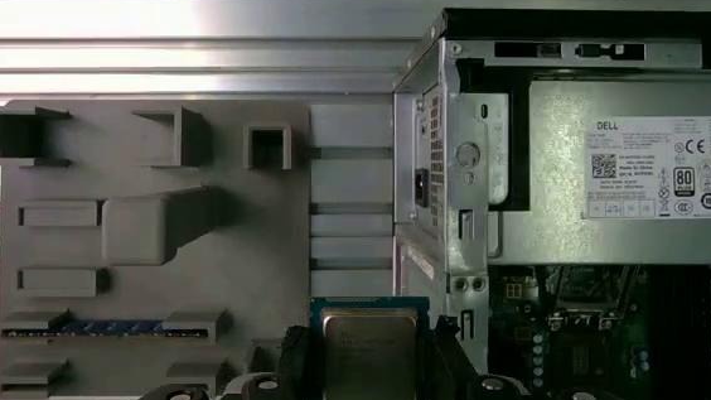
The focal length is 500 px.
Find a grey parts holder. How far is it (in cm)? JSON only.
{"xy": [155, 255], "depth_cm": 21.4}
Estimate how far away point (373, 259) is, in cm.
36.2
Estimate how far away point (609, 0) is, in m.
0.371
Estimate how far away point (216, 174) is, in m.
0.355
